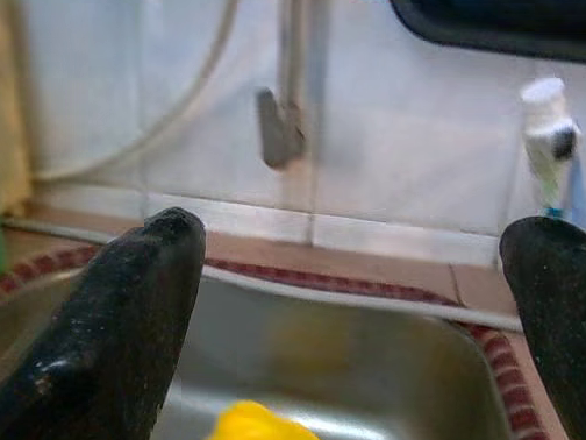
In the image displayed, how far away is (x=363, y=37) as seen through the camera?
1.362 feet

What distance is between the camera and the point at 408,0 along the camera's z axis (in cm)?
38.1

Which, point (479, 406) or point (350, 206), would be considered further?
point (350, 206)

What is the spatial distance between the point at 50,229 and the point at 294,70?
0.923 feet

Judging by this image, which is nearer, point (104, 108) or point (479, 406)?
point (479, 406)

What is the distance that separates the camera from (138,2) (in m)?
0.45

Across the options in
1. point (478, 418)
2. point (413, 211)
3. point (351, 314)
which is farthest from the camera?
point (413, 211)

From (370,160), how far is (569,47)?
0.626 feet

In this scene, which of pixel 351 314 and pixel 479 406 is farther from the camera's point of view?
pixel 351 314

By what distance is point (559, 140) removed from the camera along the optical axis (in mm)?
304

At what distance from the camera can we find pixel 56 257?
431 mm

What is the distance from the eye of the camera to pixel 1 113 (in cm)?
45.4

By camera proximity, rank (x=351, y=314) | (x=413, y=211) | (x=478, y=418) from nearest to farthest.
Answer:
(x=478, y=418), (x=351, y=314), (x=413, y=211)

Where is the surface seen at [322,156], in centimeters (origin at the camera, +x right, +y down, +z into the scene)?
(2.9, -6.2, 45.4)

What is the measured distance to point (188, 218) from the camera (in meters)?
0.10

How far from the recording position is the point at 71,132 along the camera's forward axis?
0.50 metres

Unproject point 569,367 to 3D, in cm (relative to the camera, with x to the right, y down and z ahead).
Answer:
(4.6, 2.4, 7.6)

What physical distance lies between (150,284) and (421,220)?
0.41 m

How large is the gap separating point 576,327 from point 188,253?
68 mm

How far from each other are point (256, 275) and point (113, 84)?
9.74 inches

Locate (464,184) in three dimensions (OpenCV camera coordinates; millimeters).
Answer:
(163, -34, 436)

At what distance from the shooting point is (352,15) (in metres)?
0.41

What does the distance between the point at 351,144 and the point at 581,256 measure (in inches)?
14.93
